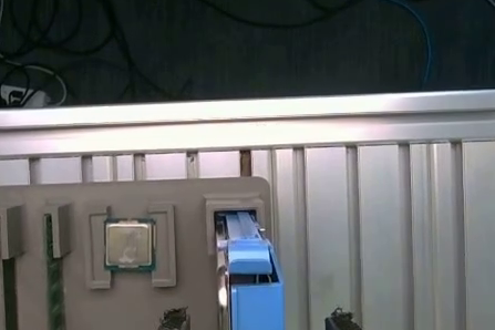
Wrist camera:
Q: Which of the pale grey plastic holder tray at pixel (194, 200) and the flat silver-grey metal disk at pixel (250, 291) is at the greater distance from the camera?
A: the pale grey plastic holder tray
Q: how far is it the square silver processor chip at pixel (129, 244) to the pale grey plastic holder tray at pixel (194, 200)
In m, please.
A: about 0.055 m
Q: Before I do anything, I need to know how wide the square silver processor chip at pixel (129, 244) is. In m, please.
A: about 0.035 m
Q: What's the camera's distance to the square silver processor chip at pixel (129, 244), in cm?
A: about 30.8 cm
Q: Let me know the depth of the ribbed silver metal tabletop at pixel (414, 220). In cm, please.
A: about 32.6 cm
